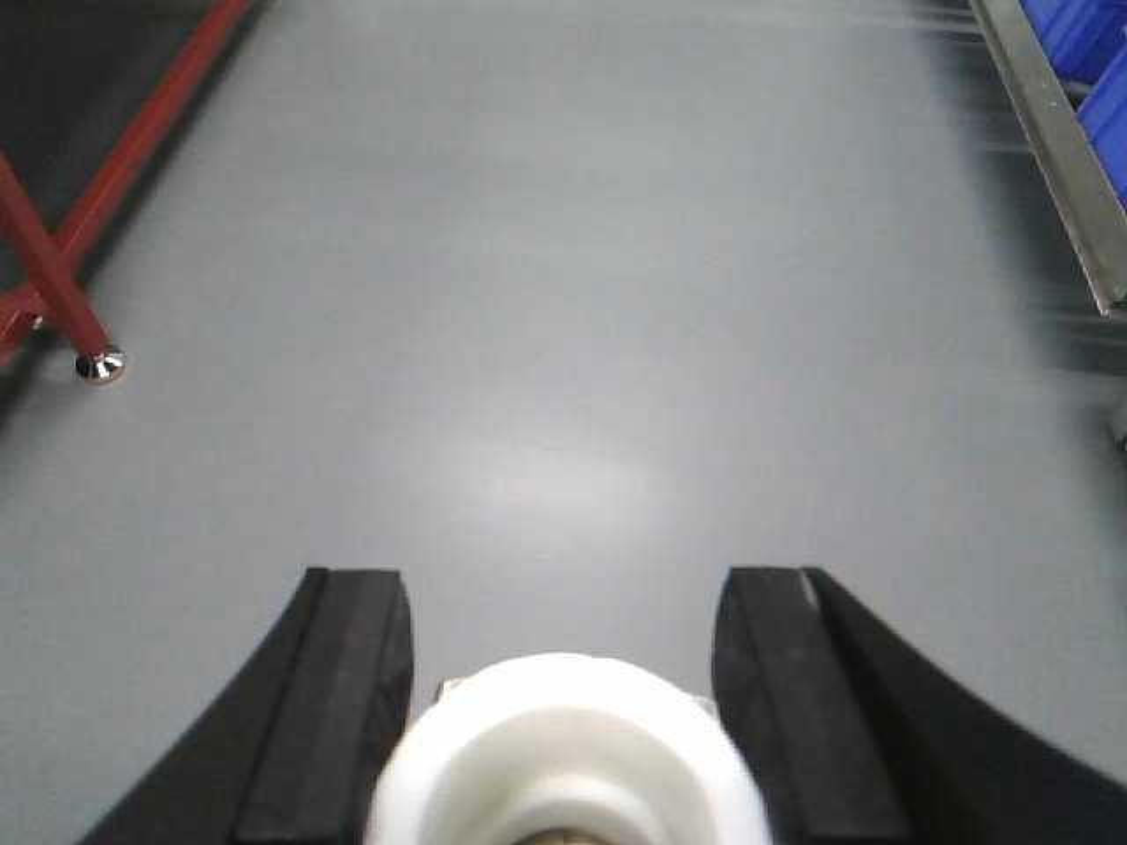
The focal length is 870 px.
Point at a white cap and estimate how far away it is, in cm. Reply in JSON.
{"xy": [574, 749], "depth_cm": 10.9}
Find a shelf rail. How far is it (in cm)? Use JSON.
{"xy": [1055, 157], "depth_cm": 150.3}
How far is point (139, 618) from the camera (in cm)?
121.0
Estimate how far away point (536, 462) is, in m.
1.389
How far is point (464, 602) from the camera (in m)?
1.233
